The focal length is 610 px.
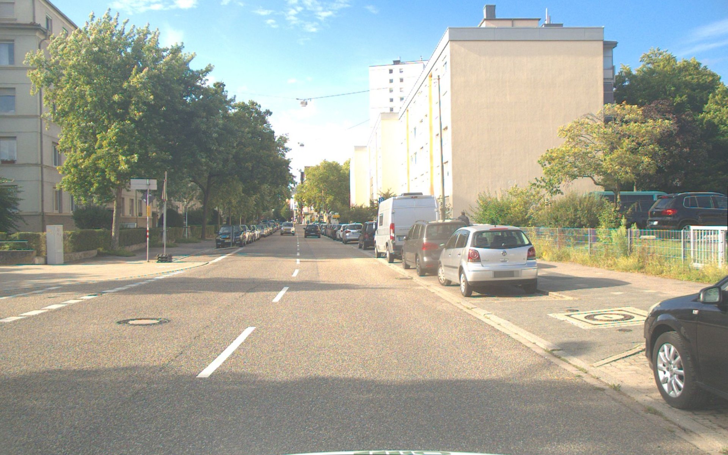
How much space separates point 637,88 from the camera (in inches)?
2101

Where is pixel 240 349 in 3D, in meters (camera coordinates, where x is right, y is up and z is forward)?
(-1.58, -1.47, 7.49)

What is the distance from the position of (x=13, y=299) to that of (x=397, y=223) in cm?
1398

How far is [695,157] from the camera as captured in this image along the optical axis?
46.3 metres

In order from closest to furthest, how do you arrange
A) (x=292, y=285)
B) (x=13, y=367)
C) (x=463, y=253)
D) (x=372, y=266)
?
(x=13, y=367), (x=463, y=253), (x=292, y=285), (x=372, y=266)

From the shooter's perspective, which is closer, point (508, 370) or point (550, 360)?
point (508, 370)

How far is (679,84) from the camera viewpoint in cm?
5050

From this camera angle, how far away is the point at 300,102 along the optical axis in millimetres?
39429

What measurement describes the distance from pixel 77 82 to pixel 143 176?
479cm

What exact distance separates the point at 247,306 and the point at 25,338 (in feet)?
12.6

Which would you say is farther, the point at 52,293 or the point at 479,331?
the point at 52,293

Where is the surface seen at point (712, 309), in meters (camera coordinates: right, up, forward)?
(2.64, -0.63, 4.71)

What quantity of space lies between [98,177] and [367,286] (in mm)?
17459

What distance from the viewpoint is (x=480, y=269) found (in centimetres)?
1284

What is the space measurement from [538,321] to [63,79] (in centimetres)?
2465

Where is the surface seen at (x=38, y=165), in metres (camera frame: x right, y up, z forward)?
(-21.63, 3.63, 39.91)

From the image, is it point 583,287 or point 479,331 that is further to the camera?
point 583,287

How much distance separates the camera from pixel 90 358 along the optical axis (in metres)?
6.99

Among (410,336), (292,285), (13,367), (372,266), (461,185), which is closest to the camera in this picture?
(13,367)

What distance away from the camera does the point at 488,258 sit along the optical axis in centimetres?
1290

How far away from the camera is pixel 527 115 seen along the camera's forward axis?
48.9 m

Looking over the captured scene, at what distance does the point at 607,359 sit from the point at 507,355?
1.12 metres

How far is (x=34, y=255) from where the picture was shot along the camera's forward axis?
22.7m
